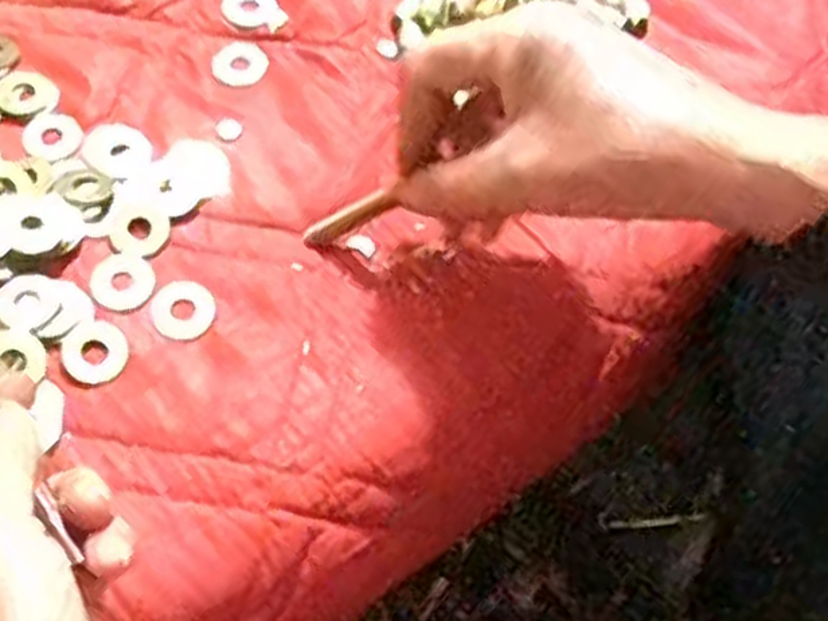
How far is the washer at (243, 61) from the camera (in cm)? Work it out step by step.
Opposite edges: (210, 64), (269, 64)
True span ≈ 2.7 cm
Span in pixels = 269 − 210 = 59 px
Focal length ≈ 1040 px
Distance from the camera = focal length × true span ÷ span in pixels = 1040 × 2.7 ÷ 59 = 47.6 cm
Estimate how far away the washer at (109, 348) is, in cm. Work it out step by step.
Opposite edges: (60, 352), (129, 352)
True span ≈ 2.6 cm
Span in pixels = 129 − 60 = 69 px
Distance from the camera = focal length × true span ÷ span in pixels = 1040 × 2.6 ÷ 69 = 39.2 cm
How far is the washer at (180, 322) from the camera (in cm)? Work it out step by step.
Opposite edges: (150, 310), (216, 310)
True span ≈ 2.6 cm
Span in pixels = 216 − 150 = 66 px
Distance from the camera = focal length × true span ÷ span in pixels = 1040 × 2.6 ÷ 66 = 41.0 cm
